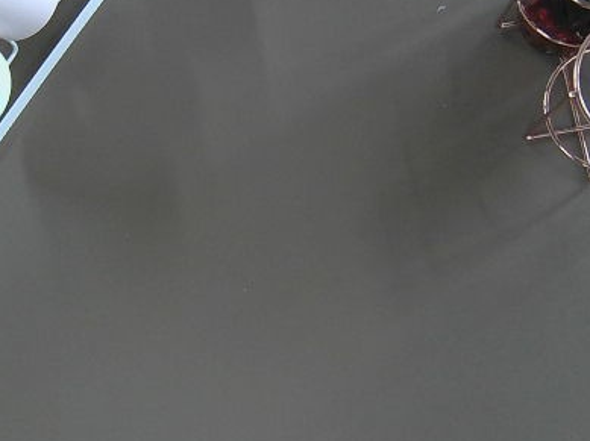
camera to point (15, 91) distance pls Around 547 mm
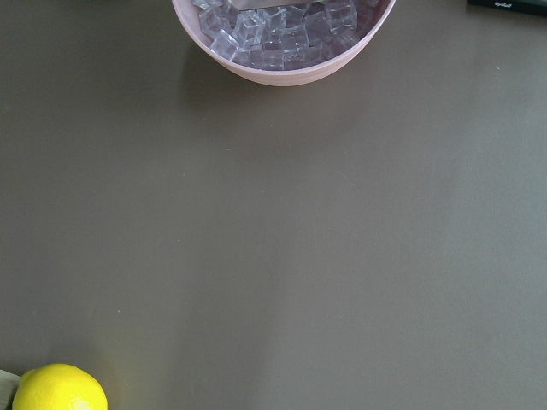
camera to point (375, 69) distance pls Around 407 mm
